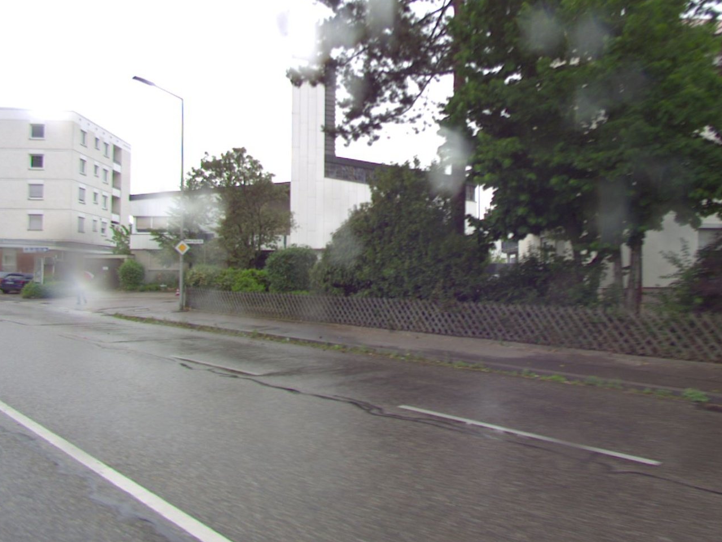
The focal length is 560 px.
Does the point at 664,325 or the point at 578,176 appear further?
the point at 578,176

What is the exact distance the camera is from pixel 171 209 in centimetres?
4318

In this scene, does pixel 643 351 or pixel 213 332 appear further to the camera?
pixel 213 332

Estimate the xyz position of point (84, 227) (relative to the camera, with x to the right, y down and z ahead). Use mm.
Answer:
(-27158, -4214, 57684)

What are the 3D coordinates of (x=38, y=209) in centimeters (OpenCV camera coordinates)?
(-3001, -564, 5469)

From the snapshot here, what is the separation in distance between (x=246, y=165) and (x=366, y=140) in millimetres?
9734

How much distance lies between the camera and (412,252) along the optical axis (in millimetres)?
13571

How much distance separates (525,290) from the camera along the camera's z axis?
492 inches

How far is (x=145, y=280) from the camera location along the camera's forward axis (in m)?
45.0

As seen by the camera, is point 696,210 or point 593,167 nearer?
point 593,167

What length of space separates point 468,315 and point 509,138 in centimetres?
392

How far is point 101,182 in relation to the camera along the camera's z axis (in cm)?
6133

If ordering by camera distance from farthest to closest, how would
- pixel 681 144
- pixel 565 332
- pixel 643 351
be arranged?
1. pixel 565 332
2. pixel 643 351
3. pixel 681 144

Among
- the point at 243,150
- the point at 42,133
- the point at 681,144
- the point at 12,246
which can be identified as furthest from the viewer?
the point at 42,133

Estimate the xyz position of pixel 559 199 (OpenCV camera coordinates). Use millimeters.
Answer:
(3929, -1382, 10864)

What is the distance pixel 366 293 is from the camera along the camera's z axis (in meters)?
15.2

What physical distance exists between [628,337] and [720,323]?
1.51 meters

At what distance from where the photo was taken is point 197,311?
21694mm

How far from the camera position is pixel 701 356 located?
901 cm

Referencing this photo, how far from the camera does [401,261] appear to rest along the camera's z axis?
13.9 m

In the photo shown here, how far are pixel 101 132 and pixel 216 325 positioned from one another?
52.8m

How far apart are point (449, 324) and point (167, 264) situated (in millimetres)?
33010

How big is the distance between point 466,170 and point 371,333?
452 centimetres
